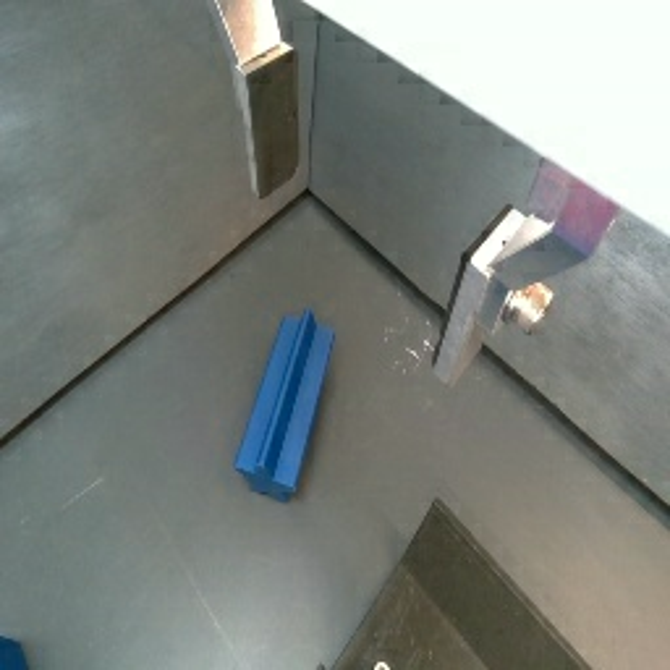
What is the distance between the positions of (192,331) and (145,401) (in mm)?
60

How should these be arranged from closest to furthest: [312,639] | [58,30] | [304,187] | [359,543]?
[312,639]
[359,543]
[58,30]
[304,187]

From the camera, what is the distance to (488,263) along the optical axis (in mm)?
104

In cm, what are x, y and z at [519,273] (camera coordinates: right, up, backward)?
(4.6, 1.2, -9.9)

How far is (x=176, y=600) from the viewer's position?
0.26m

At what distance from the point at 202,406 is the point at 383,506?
5.86 inches

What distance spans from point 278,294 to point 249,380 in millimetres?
72

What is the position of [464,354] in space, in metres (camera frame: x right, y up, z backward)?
(0.042, -0.004, -0.124)

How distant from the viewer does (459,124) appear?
1.142 feet

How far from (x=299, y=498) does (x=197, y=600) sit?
80mm

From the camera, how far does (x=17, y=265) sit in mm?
301

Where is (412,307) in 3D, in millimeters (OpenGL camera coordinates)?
(76, 20, -367)

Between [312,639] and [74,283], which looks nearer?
[312,639]

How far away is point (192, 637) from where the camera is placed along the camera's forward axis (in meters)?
0.25

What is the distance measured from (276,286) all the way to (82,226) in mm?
160

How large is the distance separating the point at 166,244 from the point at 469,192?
262 millimetres

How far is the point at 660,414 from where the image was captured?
0.28 m

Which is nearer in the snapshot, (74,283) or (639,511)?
(639,511)

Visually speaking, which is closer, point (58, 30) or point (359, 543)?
point (359, 543)

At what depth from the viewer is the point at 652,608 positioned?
0.26 meters

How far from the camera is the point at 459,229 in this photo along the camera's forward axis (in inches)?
13.68

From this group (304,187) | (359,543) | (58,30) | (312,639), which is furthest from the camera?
(304,187)

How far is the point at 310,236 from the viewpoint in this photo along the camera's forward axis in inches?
16.07
